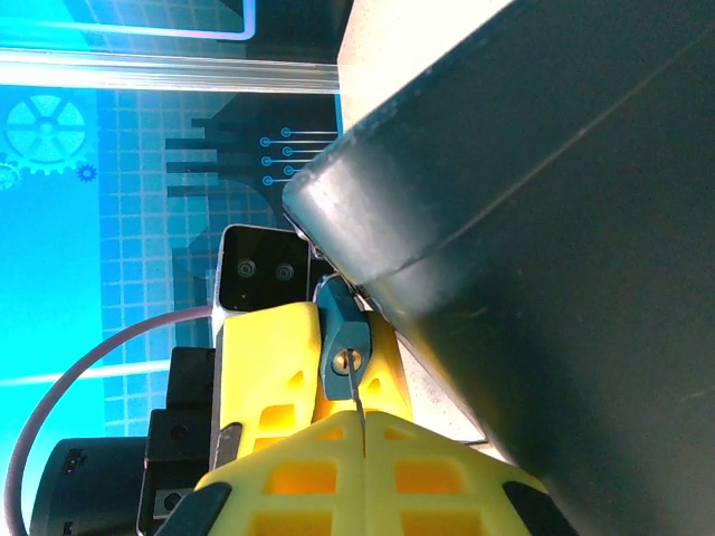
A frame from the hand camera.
### What is the depth value of the key at pixel x=354, y=383? In inches, please.
4.4 in

### What is the depth value of the padlock at pixel x=339, y=335? In inches, please.
4.3 in

### What is the depth value of the spot at pixel x=1, y=141? In inches, please.
27.3 in

